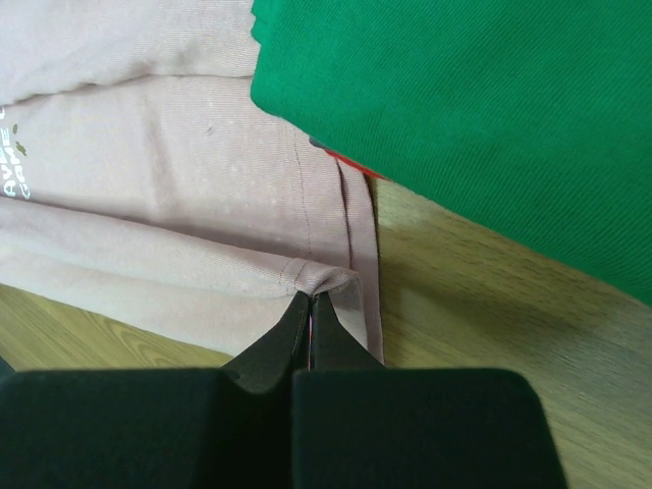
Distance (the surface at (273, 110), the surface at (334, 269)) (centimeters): 7
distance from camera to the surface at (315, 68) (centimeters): 9
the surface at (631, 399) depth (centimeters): 13
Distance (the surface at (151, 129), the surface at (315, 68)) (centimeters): 15
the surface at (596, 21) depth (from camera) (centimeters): 7
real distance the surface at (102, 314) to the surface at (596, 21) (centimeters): 32
